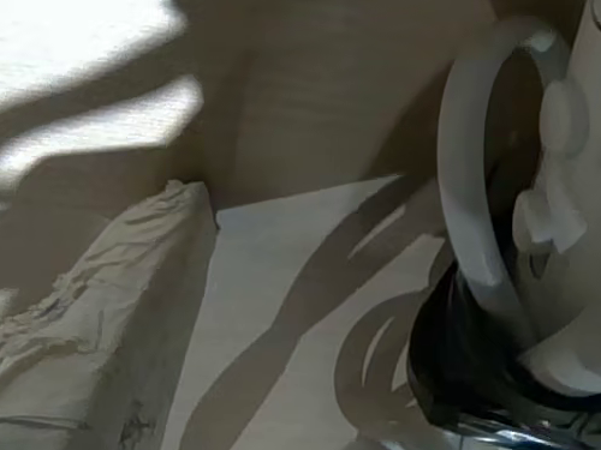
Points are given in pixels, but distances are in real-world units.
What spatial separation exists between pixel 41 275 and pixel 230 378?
1.80 inches

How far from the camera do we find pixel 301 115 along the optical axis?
142 millimetres

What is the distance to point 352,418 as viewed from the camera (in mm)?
188

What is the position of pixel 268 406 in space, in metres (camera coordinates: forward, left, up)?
(0.183, 0.007, -0.042)

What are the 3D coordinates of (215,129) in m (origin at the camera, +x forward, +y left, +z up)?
(0.142, 0.014, 0.017)

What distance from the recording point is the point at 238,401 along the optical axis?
180mm

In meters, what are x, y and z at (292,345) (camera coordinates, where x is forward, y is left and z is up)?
(0.173, 0.001, -0.026)

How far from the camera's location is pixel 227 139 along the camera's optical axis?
0.14 metres

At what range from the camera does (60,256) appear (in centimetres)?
15.3

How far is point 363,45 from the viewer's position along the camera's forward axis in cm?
13.4

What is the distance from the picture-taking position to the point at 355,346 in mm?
174

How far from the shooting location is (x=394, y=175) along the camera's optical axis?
15.0cm

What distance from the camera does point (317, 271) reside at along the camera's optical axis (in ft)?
0.53

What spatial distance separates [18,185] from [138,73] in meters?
0.03
